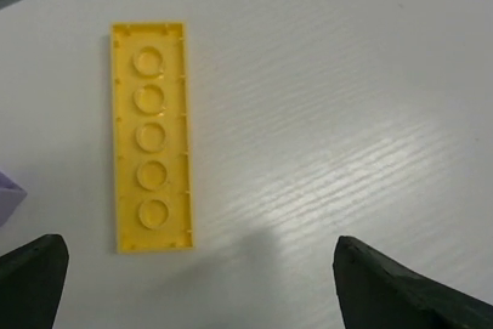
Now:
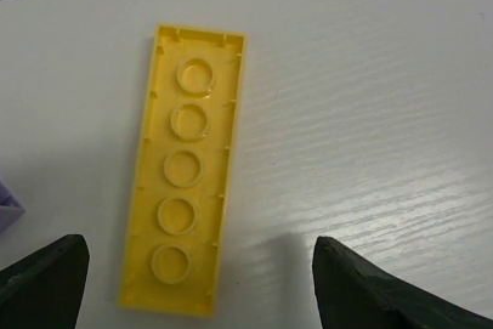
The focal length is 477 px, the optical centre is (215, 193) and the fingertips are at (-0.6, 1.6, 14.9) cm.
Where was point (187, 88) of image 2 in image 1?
[143, 71]
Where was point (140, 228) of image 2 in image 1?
[124, 188]
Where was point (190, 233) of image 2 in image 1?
[165, 187]
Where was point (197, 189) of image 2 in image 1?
[166, 151]
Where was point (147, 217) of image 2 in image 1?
[129, 179]
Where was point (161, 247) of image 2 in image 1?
[144, 202]
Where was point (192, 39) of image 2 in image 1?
[141, 31]
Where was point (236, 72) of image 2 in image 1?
[180, 53]
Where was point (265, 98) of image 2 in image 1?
[208, 71]
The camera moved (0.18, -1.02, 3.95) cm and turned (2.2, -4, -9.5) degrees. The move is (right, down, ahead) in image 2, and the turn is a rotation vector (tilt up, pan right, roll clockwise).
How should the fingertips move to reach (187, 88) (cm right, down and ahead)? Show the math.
Same point in image 1: (143, 71)
Lens distortion: small
Without the rotation = (143, 71) rotated by (-2.2, 4, 9.5) degrees = (196, 84)
Shift in x = 196 − 187 = 9 px, too small to triangulate
Depth ≈ 15.9 cm
Right of the camera = (x − centre x) × depth / focal length = (187 − 215) × 15.9 / 477 = -0.9 cm
Down from the camera = (y − centre y) × depth / focal length = (88 − 193) × 15.9 / 477 = -3.5 cm
From the fingertips = (right, down, depth) − fingertips = (-0.9, -3.5, 15.9) − (-0.6, 1.6, 14.9) = (-0.3, -5.1, 1.0) cm
Would closing now pinch that exact spot? no
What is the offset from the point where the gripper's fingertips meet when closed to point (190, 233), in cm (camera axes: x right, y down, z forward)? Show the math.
Same point in image 1: (165, 187)
Lens distortion: small
Without the rotation = (165, 187) rotated by (-2.2, 4, 9.5) degrees = (198, 200)
Shift in y = 200 − 233 = -33 px
Pixels from centre = 200 − 193 = 7 px
Depth = (focal length × move down − pixels from centre × move ahead) / shift = (477 × (-1.02) − 7 × 3.95) / (-33) = (-486.54 − 27.65) / (-33) = -514.19 / (-33) = 15.6 cm
Right of the camera = (x − centre x) × depth / focal length = (190 − 215) × 15.6 / 477 = -0.8 cm
Down from the camera = (y − centre y) × depth / focal length = (233 − 193) × 15.6 / 477 = 1.3 cm
From the fingertips = (right, down, depth) − fingertips = (-0.8, 1.3, 15.6) − (-0.6, 1.6, 14.9) = (-0.2, -0.3, 0.7) cm
Would closing now pinch that exact spot? maybe
